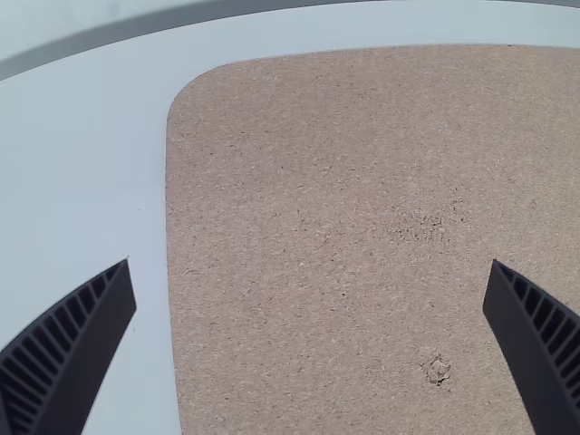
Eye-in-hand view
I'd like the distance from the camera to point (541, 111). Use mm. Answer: 265mm
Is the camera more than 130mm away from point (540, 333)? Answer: no
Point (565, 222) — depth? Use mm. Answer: 239mm
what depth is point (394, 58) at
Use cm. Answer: 28.0cm
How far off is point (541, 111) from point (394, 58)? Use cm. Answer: 9.5cm
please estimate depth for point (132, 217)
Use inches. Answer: 9.7in
